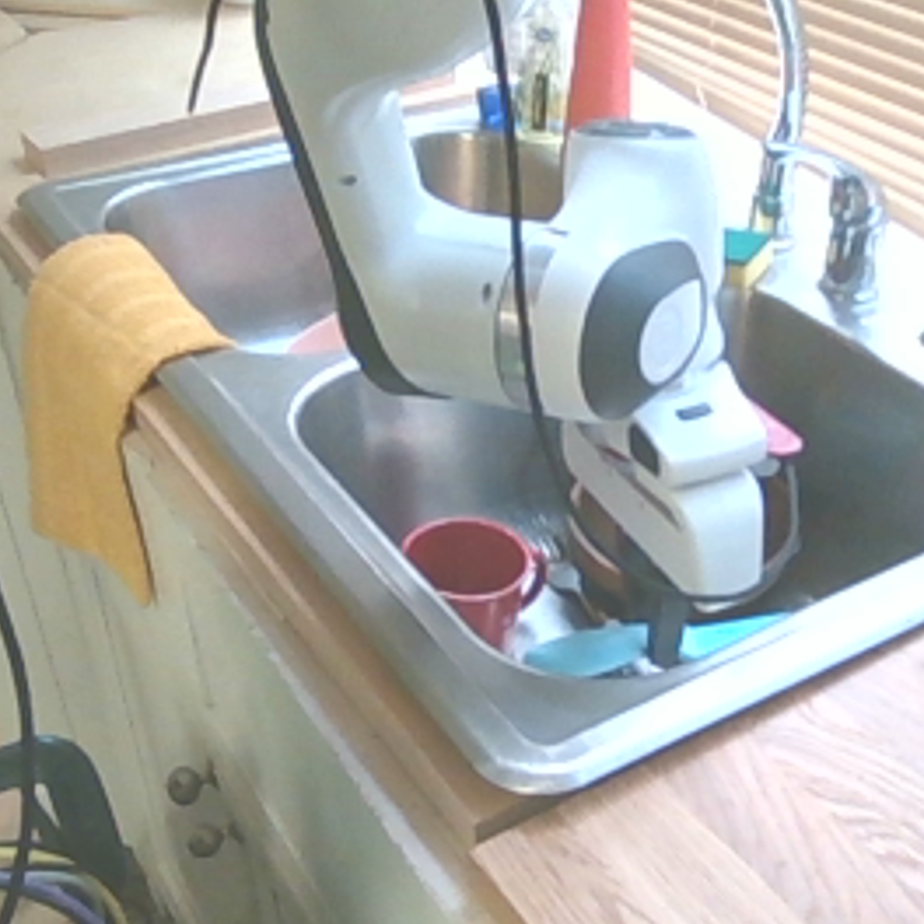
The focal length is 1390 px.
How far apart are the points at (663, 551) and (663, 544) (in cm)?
0.5
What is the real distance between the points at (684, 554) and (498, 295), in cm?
19.5
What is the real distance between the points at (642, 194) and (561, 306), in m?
0.08
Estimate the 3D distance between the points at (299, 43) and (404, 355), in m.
0.18
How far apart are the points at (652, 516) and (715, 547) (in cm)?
6.4
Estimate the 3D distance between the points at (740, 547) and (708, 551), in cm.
1.9
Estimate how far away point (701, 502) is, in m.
0.75
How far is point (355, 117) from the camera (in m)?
0.60
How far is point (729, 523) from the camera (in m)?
0.76
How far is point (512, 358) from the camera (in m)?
0.67
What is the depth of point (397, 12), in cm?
50.2
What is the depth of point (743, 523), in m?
0.76
